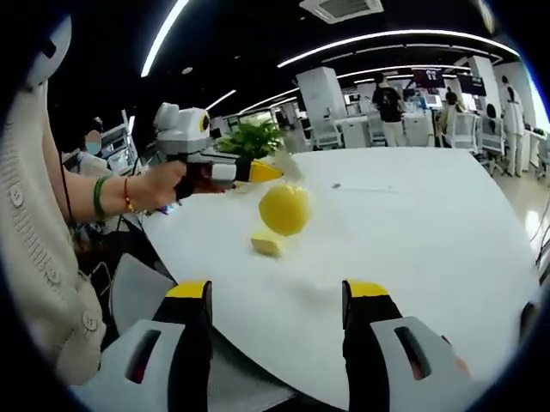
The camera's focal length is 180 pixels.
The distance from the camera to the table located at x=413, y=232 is 324 mm.
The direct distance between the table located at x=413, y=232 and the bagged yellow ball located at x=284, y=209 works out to 314 mm.
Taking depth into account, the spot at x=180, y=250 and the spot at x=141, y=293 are 320 mm apart.
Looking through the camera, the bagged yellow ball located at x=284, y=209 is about 260 mm away.
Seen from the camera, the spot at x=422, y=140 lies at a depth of 2148 mm.
